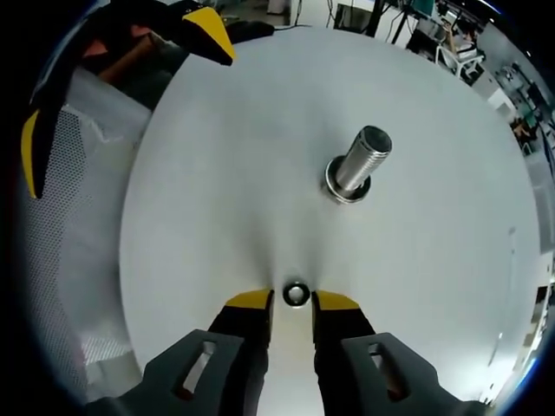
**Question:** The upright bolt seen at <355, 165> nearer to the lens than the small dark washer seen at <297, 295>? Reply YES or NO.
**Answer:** YES

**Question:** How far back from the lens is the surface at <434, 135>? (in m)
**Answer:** 0.160m

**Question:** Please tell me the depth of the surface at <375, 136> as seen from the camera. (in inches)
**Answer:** 3.0in

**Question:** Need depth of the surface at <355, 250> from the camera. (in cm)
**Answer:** 12.9cm

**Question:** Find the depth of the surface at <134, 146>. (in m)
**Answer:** 0.161m

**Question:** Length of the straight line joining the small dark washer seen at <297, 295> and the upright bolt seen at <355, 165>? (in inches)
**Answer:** 3.7in

